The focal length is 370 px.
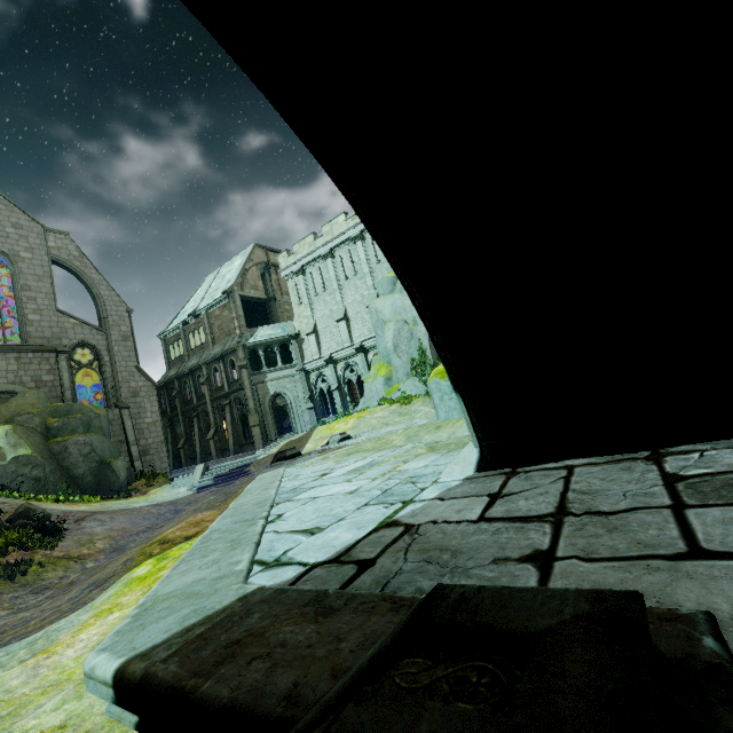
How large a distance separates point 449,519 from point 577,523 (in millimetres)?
828

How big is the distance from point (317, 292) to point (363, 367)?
8216mm

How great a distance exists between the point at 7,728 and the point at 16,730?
0.54 feet

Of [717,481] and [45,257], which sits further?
[45,257]

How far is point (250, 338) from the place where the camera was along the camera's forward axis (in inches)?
1278

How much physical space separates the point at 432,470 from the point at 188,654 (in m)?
3.19

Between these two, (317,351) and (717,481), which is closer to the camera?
(717,481)

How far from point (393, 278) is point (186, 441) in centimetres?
2572

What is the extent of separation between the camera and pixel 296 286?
109 feet

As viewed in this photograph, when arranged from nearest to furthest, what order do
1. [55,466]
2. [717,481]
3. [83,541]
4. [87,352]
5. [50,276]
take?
[717,481] → [83,541] → [55,466] → [50,276] → [87,352]

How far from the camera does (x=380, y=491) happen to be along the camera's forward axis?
3.98 metres

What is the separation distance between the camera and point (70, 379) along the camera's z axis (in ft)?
83.4

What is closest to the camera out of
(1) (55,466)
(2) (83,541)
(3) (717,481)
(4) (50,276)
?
(3) (717,481)

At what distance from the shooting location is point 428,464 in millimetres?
4785

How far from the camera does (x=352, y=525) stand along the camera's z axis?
297 cm

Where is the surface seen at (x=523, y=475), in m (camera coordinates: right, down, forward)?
(1.33, 0.93, 3.10)

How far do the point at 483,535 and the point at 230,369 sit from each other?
109 feet

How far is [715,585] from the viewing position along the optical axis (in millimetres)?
1210

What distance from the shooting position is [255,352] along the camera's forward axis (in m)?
36.4

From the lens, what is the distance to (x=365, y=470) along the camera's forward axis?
571 cm

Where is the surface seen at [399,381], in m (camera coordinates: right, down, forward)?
(2.19, 1.04, 24.61)

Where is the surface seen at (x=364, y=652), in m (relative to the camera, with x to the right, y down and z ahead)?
(-0.01, 0.99, 1.27)

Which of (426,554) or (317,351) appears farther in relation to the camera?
(317,351)
